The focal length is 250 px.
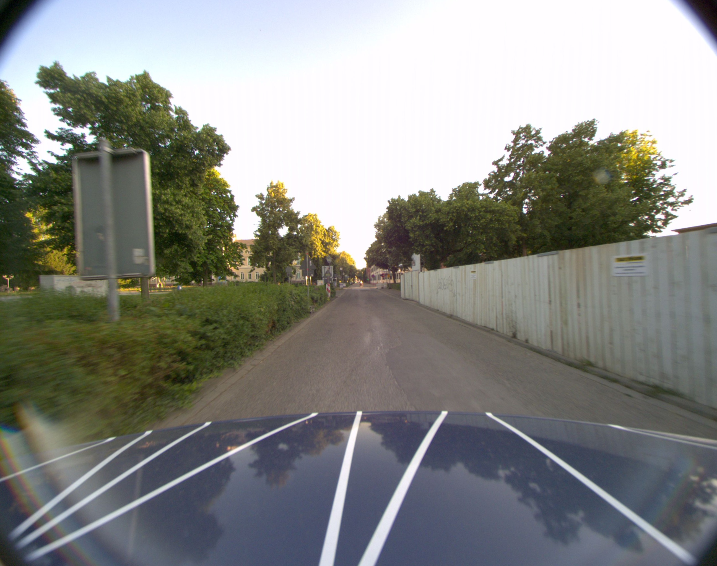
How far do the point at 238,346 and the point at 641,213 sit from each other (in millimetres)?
26730

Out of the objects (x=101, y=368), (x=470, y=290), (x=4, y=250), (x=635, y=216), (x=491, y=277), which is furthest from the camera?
(x=635, y=216)

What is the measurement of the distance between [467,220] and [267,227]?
25176mm

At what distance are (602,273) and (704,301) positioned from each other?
1.17m

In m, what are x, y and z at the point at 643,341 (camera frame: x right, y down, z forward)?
(3.82, 0.75, 3.39)

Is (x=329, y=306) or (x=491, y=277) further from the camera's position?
(x=329, y=306)

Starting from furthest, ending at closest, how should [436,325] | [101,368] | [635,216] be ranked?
[635,216]
[436,325]
[101,368]

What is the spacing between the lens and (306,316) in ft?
37.2

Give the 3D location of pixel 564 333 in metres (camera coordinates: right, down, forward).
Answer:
(3.79, 0.89, 4.67)

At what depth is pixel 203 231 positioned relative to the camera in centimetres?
1627

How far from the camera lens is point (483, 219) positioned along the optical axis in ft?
58.5

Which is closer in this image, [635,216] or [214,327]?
[214,327]

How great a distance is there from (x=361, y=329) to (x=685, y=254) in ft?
23.7

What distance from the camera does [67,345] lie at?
2594mm

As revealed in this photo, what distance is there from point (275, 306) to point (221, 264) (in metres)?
24.7

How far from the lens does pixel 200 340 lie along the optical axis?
3612mm

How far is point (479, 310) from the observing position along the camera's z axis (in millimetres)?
8062

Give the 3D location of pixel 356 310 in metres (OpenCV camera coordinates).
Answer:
(-0.17, 1.44, 14.77)

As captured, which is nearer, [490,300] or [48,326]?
[48,326]

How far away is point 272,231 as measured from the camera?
32.6 m

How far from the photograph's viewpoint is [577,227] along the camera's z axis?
20498 mm

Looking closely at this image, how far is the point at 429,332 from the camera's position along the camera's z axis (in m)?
8.30

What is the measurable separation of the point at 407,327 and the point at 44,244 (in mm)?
17278
